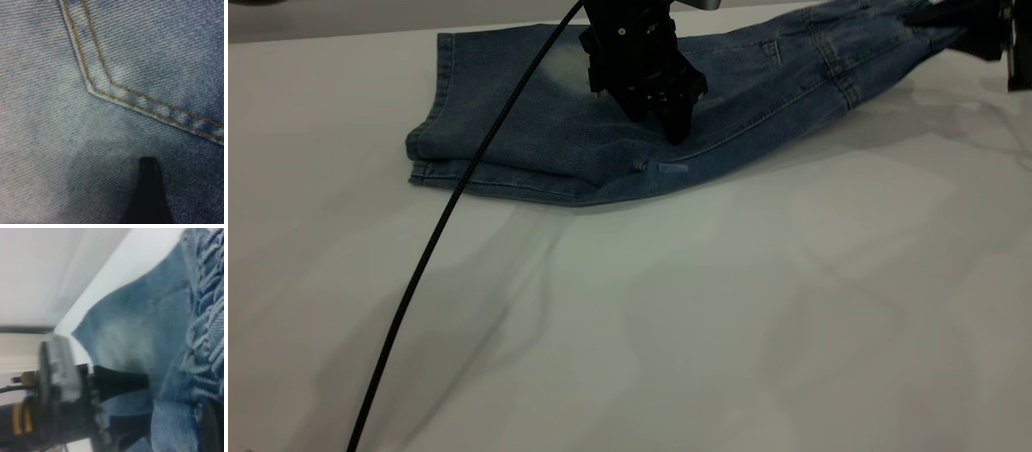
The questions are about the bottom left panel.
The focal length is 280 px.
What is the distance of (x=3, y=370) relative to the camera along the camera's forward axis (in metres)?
1.023

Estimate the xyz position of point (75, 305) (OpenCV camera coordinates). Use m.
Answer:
(-0.099, -0.096, 0.786)

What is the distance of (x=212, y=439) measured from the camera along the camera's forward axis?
100 mm

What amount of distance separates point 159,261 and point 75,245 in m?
0.257

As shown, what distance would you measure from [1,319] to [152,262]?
699 mm

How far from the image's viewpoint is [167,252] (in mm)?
342

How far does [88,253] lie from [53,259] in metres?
0.079

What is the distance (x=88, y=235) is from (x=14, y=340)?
631 mm

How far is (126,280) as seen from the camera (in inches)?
18.01

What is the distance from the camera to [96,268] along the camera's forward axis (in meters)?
0.650

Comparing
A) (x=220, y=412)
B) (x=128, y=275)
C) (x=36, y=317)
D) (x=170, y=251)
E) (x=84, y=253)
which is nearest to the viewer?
(x=220, y=412)

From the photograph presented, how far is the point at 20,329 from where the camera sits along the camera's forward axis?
1.079 m

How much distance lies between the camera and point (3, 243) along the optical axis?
1.789 feet

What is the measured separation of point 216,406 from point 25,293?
28.11 inches

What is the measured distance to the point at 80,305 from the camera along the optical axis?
2.437 ft

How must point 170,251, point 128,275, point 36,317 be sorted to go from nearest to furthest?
point 170,251, point 128,275, point 36,317

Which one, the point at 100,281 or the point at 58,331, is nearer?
the point at 100,281

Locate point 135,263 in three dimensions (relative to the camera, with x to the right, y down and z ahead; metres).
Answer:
(0.035, -0.115, 0.425)

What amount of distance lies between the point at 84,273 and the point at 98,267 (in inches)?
1.77

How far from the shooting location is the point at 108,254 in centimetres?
58.2

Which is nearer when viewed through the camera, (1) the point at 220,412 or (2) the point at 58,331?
(1) the point at 220,412

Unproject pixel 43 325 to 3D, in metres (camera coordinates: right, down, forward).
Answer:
(-0.250, -0.053, 1.045)

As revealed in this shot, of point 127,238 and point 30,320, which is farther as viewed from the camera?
point 30,320
